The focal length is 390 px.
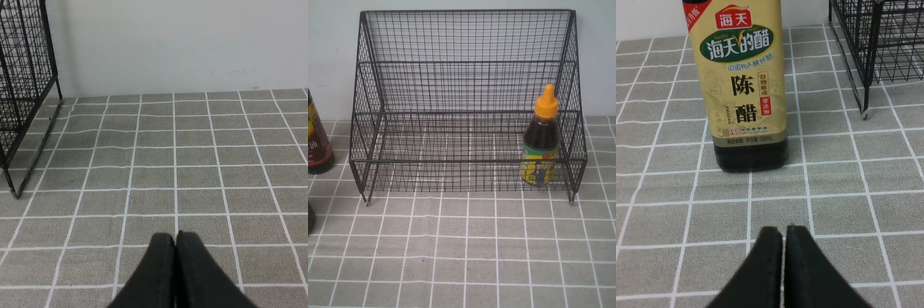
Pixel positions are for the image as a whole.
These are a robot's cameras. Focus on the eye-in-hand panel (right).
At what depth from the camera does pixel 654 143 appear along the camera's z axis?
1.238 ft

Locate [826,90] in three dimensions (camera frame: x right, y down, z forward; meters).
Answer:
(0.062, -0.070, 0.428)

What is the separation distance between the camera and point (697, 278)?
10.28 inches

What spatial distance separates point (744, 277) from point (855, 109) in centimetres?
33.5

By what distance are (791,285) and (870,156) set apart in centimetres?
26.4

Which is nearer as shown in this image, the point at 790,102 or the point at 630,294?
the point at 630,294

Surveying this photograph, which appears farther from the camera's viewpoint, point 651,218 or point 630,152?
point 630,152

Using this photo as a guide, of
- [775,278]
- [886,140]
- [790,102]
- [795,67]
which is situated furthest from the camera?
[795,67]

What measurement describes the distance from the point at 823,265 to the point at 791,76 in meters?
0.385

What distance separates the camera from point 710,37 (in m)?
0.257

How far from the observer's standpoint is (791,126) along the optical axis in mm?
382

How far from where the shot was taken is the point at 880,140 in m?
0.357

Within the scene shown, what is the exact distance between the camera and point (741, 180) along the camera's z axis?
0.330m

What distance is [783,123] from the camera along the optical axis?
310 mm

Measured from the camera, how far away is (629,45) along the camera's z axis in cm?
55.3

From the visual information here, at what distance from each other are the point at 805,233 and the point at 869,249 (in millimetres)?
178

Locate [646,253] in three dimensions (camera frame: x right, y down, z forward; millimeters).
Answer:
(-89, 72, 280)
